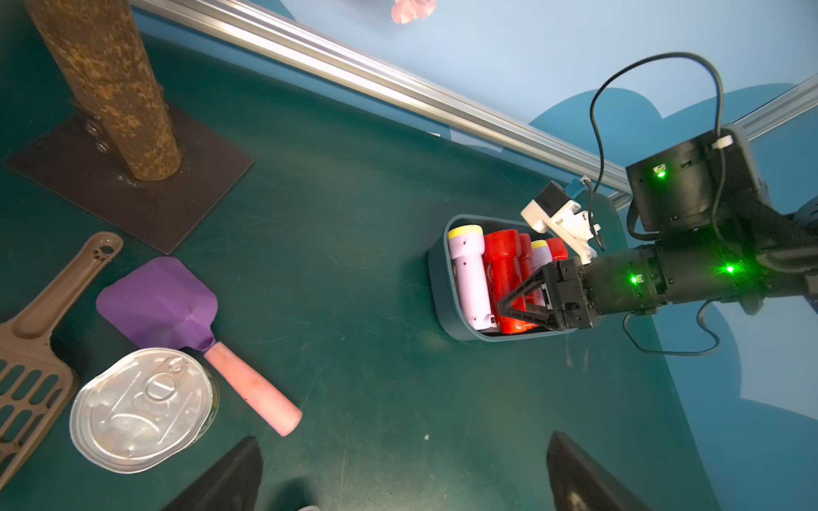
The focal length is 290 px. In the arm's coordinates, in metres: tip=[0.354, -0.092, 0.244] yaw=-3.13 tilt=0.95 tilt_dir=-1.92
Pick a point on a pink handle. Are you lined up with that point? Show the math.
Pink handle: pixel (262, 396)
Spot straight below the gripper: (302, 410)
Offset right in the image ~ -0.040 m
Offset up in the image ~ 0.011 m
Image right, in the arm's axes = (cos(yaw), sin(yaw)) = (cos(-3.13), sin(-3.13)) = (-1.000, -0.012)
Image up, in the arm's axes = (-sin(yaw), cos(yaw)) = (0.012, -1.000)
Move = offset right * image right + offset up * image up = -0.040 * (-1.000, -0.012) + 0.011 * (0.012, -1.000) = (0.040, -0.011) m
Goal = tip + move = (0.354, -0.092) + (0.040, -0.011) = (0.394, -0.103) m
Distance to move = sqrt(0.040**2 + (-0.011)**2) = 0.041 m
Lined up (within 0.02 m)? 0.041 >= 0.02, so no
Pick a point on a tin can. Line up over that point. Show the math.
Tin can: pixel (143, 410)
Spot straight below the gripper: (302, 410)
Offset right in the image ~ -0.115 m
Offset up in the image ~ 0.003 m
Image right, in the arm's axes = (cos(yaw), sin(yaw)) = (cos(-3.13), sin(-3.13)) = (-1.000, -0.012)
Image up, in the arm's axes = (-sin(yaw), cos(yaw)) = (0.012, -1.000)
Move = offset right * image right + offset up * image up = -0.115 * (-1.000, -0.012) + 0.003 * (0.012, -1.000) = (0.115, -0.002) m
Goal = tip + move = (0.354, -0.092) + (0.115, -0.002) = (0.469, -0.094) m
Distance to move = sqrt(0.115**2 + (-0.002)**2) = 0.115 m
Lined up already (within 0.02 m)? 0.115 >= 0.02, so no
